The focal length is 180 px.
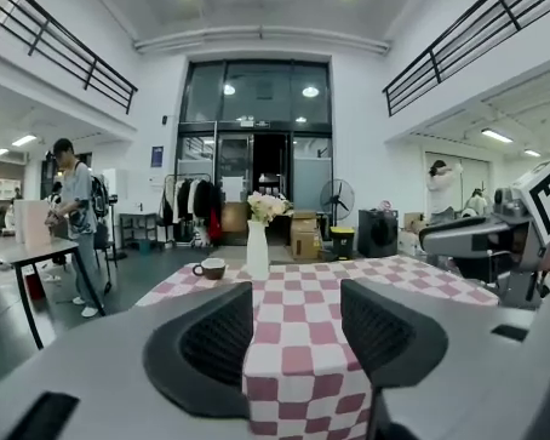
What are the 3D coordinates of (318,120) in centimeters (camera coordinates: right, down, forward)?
(91.5, -218.2, 356.3)

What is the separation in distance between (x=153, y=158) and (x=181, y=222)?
55.49 inches

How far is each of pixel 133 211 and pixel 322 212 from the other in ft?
12.644

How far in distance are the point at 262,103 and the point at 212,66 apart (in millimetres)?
1605

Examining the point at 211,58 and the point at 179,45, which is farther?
the point at 211,58

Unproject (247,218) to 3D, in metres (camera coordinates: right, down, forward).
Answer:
(-0.570, -0.021, 3.849)

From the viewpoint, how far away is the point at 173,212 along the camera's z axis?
327.5 cm

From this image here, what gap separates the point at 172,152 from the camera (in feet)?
10.992

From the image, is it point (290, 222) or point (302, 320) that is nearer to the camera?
point (302, 320)

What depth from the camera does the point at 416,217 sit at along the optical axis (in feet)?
11.353

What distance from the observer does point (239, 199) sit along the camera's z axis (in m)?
3.791

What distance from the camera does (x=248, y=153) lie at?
366.0cm

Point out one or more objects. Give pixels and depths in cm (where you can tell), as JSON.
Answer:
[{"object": "dark cup", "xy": [211, 268], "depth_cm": 70.1}, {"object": "person", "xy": [72, 210]}]

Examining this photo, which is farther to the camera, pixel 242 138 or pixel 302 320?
pixel 242 138

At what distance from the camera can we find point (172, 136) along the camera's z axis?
10.719ft

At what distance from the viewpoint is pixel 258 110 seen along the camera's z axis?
3521 mm

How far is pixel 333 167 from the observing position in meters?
3.481

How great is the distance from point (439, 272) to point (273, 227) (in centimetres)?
359.1
